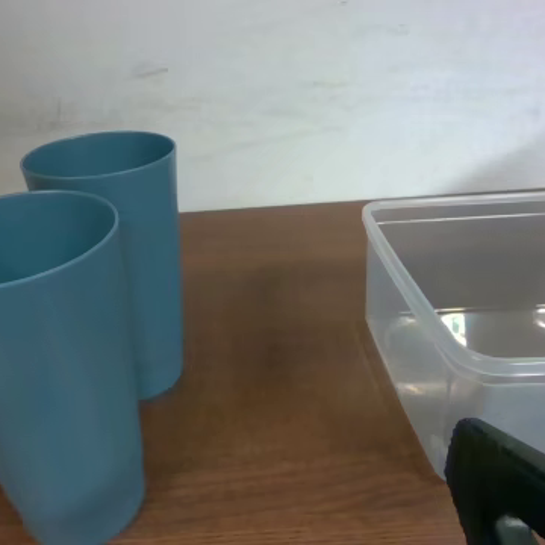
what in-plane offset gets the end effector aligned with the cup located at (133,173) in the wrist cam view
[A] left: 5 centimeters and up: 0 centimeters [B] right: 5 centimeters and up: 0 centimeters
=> [A]
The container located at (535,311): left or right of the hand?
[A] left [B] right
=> [B]
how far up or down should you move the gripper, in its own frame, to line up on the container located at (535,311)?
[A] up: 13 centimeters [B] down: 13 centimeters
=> [B]
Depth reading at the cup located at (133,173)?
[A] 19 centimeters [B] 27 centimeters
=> [B]
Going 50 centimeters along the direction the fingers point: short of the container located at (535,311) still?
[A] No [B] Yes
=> [A]
